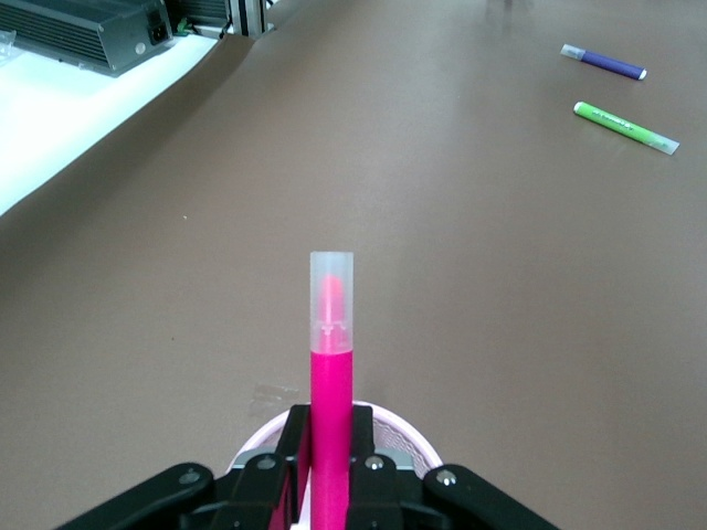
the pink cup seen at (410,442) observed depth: 7.1 inches.
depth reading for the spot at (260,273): 13.7 inches.
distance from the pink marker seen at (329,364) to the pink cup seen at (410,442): 2.5 inches.
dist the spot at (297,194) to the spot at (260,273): 4.0 inches.
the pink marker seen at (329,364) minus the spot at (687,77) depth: -20.7 inches.
